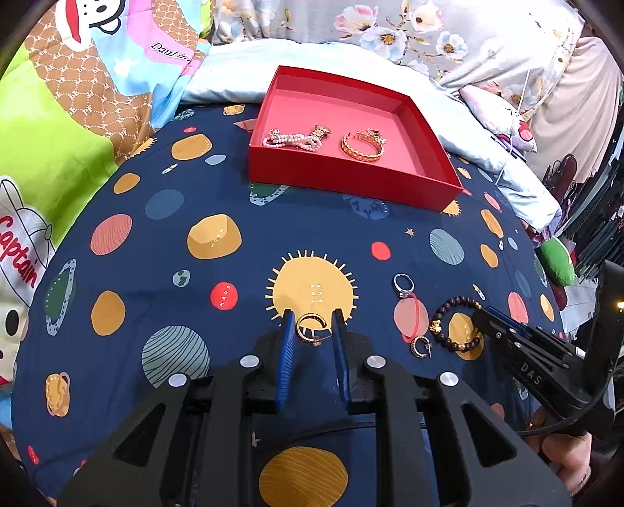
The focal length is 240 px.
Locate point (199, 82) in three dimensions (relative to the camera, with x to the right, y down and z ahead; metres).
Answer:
(-0.211, -0.321, 0.329)

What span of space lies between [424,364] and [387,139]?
0.313 meters

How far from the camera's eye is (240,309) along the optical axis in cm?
15.5

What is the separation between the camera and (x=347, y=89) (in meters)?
0.342

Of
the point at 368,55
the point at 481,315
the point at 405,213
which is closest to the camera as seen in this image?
the point at 481,315

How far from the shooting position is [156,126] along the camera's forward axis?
0.286 meters

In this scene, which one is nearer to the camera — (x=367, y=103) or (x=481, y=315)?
(x=481, y=315)

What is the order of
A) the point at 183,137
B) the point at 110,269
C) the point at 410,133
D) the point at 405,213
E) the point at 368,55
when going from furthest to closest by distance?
the point at 368,55 → the point at 410,133 → the point at 183,137 → the point at 405,213 → the point at 110,269

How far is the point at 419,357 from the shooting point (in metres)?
0.158

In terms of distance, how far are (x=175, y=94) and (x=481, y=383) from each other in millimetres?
571

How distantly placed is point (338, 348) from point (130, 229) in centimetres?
20.1

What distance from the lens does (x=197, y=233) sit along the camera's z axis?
0.183 m

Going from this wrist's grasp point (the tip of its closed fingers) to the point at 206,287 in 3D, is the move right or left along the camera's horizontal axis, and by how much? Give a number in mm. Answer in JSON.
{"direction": "left", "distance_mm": 75}

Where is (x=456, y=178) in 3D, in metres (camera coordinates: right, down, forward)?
(0.175, -0.091, 0.244)

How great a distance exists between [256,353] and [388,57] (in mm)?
1288

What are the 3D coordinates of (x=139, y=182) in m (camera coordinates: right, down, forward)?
(-0.193, -0.079, 0.207)

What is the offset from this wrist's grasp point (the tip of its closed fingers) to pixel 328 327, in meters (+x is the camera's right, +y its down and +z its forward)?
(0.011, 0.016, 0.031)

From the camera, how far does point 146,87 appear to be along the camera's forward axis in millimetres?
243

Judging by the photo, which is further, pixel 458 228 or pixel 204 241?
pixel 458 228

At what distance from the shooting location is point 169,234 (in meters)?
0.177

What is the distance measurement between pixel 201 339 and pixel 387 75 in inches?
40.42

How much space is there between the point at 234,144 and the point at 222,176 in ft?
0.224

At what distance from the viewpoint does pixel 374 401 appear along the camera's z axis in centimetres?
6.4

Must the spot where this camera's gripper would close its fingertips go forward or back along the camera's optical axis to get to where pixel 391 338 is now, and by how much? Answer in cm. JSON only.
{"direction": "forward", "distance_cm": 3.4}

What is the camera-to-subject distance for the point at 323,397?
131 millimetres

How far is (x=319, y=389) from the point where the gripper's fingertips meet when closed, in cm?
5.1

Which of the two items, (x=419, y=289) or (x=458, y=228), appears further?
(x=458, y=228)
